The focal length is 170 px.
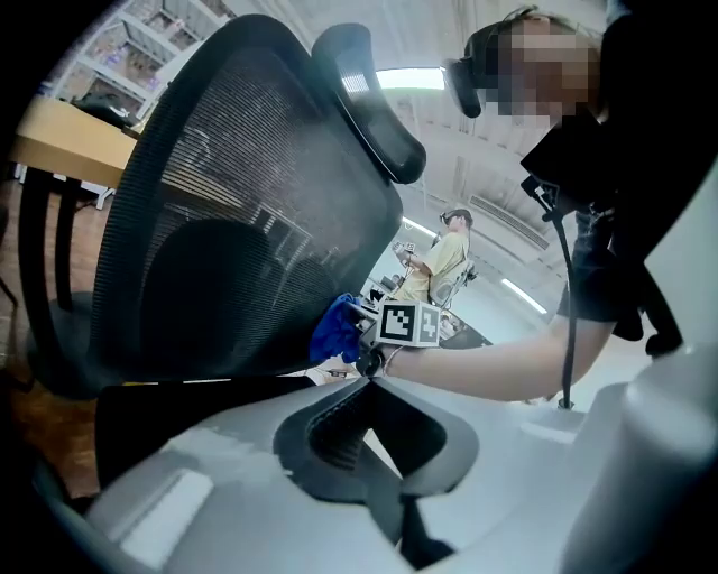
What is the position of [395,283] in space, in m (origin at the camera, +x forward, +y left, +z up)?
(4.059, -0.728, 0.191)

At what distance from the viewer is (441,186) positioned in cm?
268.4

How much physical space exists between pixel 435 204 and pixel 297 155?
3468 millimetres

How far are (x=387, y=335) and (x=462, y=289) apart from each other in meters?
4.641

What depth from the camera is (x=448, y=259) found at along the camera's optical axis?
1.048 m

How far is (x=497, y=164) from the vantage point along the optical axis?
1354 mm

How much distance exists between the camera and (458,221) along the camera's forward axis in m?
1.183

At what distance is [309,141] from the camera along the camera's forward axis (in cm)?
19.8

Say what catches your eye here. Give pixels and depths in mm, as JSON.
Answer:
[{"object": "blue cloth", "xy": [333, 329], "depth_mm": 359}]

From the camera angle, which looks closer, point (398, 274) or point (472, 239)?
point (472, 239)

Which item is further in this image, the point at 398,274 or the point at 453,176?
the point at 398,274

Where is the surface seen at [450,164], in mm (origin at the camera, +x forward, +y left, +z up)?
(2096, -1314, 1969)

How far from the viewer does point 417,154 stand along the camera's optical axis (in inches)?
13.08

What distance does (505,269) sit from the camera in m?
3.440

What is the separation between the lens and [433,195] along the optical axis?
2769 mm

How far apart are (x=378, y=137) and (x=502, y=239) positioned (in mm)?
3072

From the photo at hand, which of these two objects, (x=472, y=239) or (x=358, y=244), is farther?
(x=472, y=239)

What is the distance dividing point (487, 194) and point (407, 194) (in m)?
1.646
